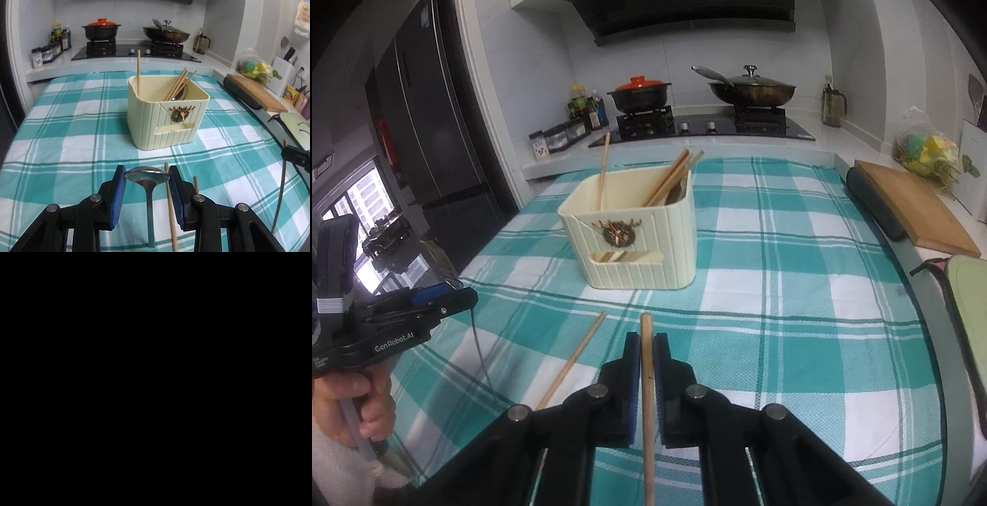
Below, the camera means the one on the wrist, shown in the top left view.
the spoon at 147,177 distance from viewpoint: 106 mm.
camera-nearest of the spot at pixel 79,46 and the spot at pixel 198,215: The spot at pixel 198,215.
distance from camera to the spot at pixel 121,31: 986 mm.
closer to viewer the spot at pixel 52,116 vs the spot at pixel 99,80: The spot at pixel 52,116.
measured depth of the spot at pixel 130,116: 338 mm.
